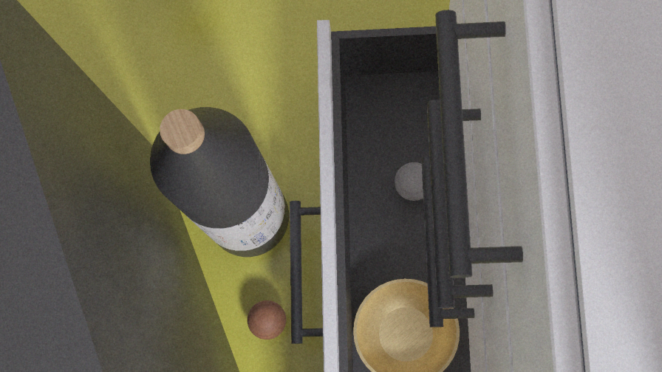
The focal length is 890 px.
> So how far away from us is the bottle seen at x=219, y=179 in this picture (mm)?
It's about 697 millimeters away.
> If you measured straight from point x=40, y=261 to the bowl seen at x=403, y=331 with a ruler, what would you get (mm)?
Around 484 millimeters.
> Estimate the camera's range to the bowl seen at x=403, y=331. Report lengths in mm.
Depth: 894 millimeters.
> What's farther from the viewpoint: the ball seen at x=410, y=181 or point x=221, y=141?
The ball seen at x=410, y=181 is further.
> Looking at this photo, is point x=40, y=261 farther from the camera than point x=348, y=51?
No
